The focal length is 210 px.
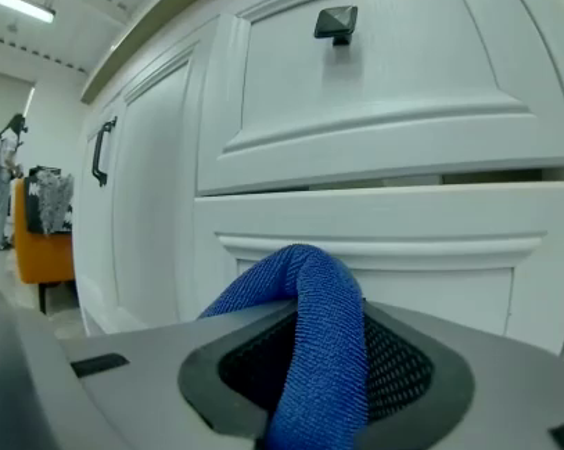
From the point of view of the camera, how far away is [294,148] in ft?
0.42

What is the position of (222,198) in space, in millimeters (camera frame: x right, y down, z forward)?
(-47, -20, 163)

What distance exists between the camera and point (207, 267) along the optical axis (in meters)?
0.18

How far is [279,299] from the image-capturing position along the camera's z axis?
106 millimetres

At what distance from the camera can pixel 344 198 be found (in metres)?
0.12

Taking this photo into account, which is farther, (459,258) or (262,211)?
(262,211)

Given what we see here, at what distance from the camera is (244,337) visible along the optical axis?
0.07 m

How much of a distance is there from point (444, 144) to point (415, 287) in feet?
0.27

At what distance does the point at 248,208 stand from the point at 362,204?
0.08m

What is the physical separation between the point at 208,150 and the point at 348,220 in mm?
132

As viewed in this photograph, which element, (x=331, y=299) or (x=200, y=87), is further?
(x=200, y=87)

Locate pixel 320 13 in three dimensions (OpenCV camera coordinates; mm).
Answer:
(19, -148, 102)

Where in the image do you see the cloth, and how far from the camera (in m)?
(320, 356), 0.076 m

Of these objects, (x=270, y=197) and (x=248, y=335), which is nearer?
(x=248, y=335)

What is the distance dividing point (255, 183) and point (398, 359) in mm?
129

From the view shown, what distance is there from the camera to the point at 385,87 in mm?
101

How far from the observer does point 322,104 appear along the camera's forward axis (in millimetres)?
123

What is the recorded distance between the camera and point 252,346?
74mm
